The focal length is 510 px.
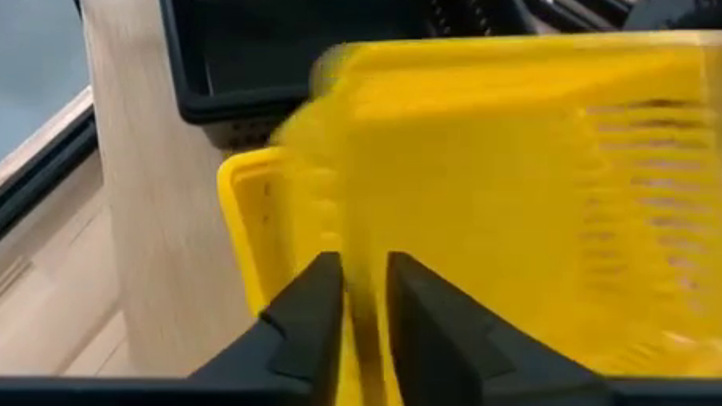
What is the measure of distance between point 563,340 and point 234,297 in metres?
0.13

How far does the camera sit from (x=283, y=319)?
72 mm

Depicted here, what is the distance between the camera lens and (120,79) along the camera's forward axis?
24.1 cm

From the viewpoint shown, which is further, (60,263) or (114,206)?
(60,263)

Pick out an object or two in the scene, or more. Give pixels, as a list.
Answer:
- tilted yellow basket (558, 185)

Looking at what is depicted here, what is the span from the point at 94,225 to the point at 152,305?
0.17 m

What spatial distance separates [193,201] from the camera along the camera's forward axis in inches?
8.95

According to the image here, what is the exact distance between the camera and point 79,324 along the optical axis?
0.32 meters

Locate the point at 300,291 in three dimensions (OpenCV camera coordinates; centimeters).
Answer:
(-1.0, 1.4, 8.2)

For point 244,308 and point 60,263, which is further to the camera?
point 60,263

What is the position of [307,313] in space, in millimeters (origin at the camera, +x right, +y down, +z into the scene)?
(-8, 16, 74)

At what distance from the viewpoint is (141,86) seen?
243 mm

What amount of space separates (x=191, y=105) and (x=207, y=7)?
0.348 feet

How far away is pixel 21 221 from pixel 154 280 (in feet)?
0.62

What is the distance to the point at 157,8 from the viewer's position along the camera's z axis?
26.3 cm

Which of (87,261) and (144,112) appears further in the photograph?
(87,261)

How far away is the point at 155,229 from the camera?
0.717 feet

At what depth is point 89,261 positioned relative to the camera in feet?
1.10
